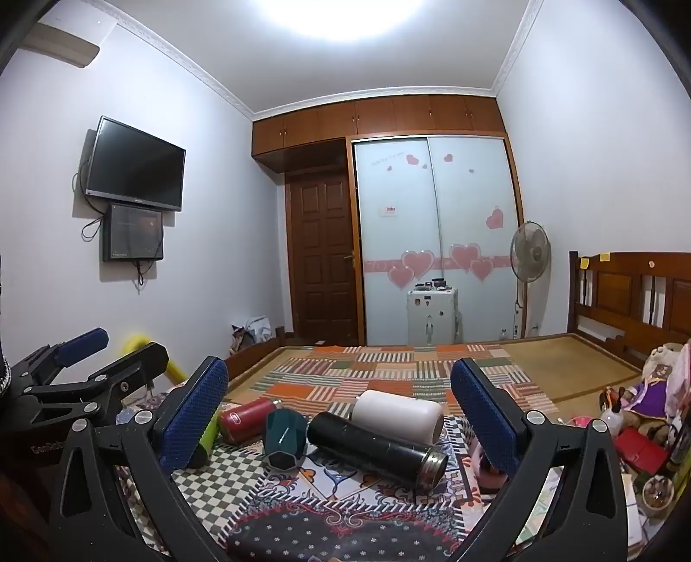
Seen from the camera, the spot at pixel (530, 215) lies at a depth of 6 ft.
The spot at pixel (351, 151) appears at a camera distance of 7 ft.
The range from the camera to the spot at pixel (280, 87) is 6 ft.
